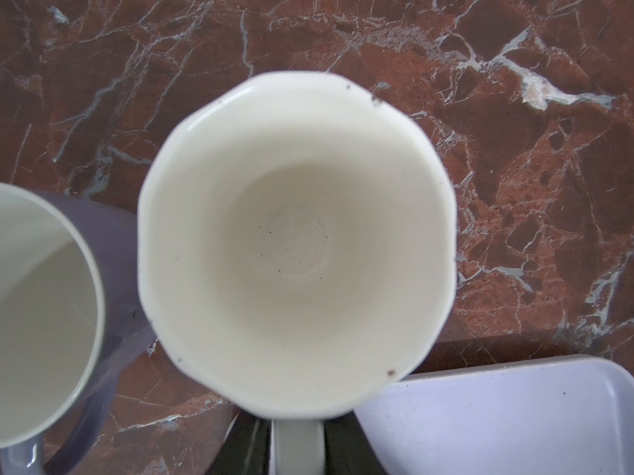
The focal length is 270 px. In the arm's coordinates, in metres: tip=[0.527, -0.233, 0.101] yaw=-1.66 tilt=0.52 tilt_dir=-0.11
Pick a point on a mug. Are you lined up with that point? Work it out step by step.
Mug: at (18, 279)
Going straight down, the gripper lands at: (294, 390)
Error right in the image ≈ -0.148 m
Error up in the image ≈ 0.033 m
Image right, in the arm's axes = (cos(yaw), sin(yaw)) = (cos(-1.66), sin(-1.66)) = (-0.089, -0.996)
Image up, in the arm's axes = (-sin(yaw), cos(yaw)) = (0.996, -0.089)
Move = error right × image right + error up × image up = -0.148 × (-0.089, -0.996) + 0.033 × (0.996, -0.089) = (0.046, 0.144) m
Goal = tip + move = (0.527, -0.233) + (0.046, 0.144) = (0.573, -0.089) m
Distance to move = √(0.046² + 0.144²) = 0.151 m
Lined up (within 0.02 m)? 0.151 ≥ 0.02, so no
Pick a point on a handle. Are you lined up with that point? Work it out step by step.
Handle: at (21, 459)
Going straight down, the gripper lands at: (294, 390)
Error right in the image ≈ -0.109 m
Error up in the image ≈ -0.031 m
Image right, in the arm's axes = (cos(yaw), sin(yaw)) = (cos(-1.66), sin(-1.66)) = (-0.089, -0.996)
Image up, in the arm's axes = (-sin(yaw), cos(yaw)) = (0.996, -0.089)
Move = error right × image right + error up × image up = -0.109 × (-0.089, -0.996) + (-0.031) × (0.996, -0.089) = (-0.021, 0.111) m
Goal = tip + move = (0.527, -0.233) + (-0.021, 0.111) = (0.506, -0.122) m
Distance to move = √((-0.021)² + 0.111²) = 0.113 m
Lined up (within 0.02 m)? 0.113 ≥ 0.02, so no
